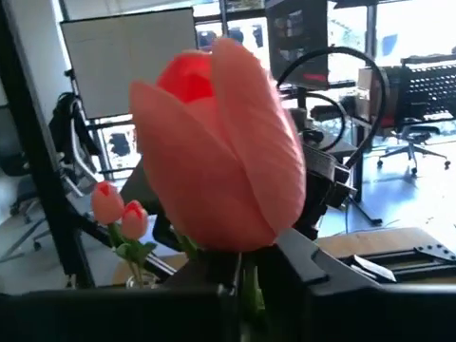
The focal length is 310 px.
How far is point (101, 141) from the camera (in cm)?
327.3
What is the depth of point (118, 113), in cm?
302.9
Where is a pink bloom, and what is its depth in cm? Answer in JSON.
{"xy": [106, 199], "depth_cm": 31.1}
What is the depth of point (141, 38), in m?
2.84
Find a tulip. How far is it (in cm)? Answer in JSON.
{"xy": [218, 142], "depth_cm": 7.6}
